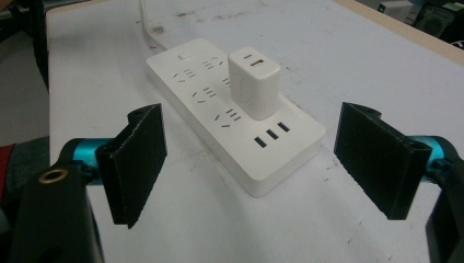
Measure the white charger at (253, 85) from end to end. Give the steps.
Real size ≈ 6.1 cm
Edge pixels: (253, 49), (253, 118)
Apparent size = 118 − 49 = 69 px
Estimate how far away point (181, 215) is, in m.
0.20
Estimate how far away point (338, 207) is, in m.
0.20
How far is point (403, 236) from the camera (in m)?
0.18
